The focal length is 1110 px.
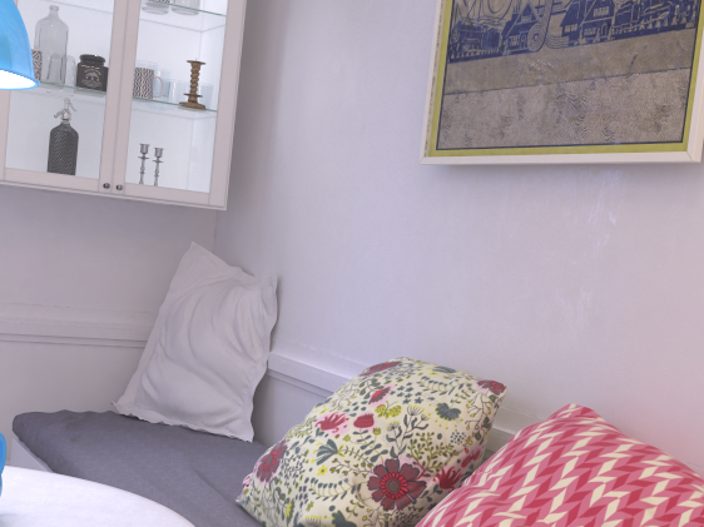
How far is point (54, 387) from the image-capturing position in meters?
4.06

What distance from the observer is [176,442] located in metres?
3.52

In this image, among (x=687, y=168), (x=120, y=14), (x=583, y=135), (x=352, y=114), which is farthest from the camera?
(x=120, y=14)

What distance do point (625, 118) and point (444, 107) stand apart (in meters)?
0.68

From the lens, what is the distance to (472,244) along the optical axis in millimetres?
2792

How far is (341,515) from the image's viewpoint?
2.32m

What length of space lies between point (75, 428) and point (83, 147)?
0.91 metres

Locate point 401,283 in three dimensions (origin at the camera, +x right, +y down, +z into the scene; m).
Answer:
(0.14, 0.06, 3.08)

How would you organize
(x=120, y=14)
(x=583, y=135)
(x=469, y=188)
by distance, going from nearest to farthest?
1. (x=583, y=135)
2. (x=469, y=188)
3. (x=120, y=14)

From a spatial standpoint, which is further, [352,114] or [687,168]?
[352,114]

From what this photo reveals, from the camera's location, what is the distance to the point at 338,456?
2.43 m

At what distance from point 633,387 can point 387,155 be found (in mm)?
1208

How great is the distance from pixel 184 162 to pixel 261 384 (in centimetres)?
80

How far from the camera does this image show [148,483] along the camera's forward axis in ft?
9.50

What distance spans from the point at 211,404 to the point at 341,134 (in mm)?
1018

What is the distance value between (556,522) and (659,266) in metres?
0.61

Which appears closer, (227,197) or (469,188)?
(469,188)

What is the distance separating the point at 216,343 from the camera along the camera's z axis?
3810 millimetres

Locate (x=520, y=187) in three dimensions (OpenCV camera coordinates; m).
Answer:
(0.40, -0.18, 2.64)

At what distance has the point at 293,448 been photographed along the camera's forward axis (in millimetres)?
2539

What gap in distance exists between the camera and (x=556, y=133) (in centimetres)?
244

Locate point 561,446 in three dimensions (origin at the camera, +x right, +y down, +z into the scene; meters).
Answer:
(0.39, 0.34, 2.02)
